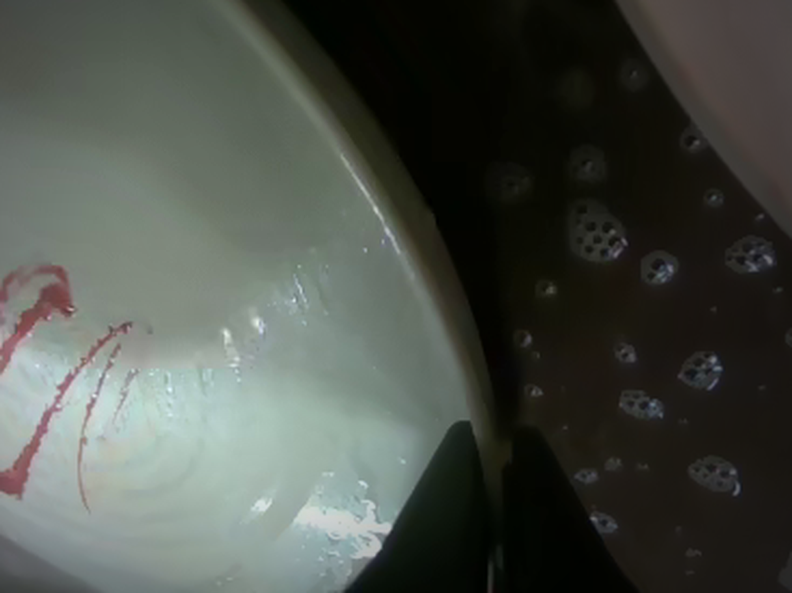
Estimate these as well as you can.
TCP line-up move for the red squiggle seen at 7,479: left: 9.7 cm and down: 3.7 cm
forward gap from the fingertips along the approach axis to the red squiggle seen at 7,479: 3.0 cm
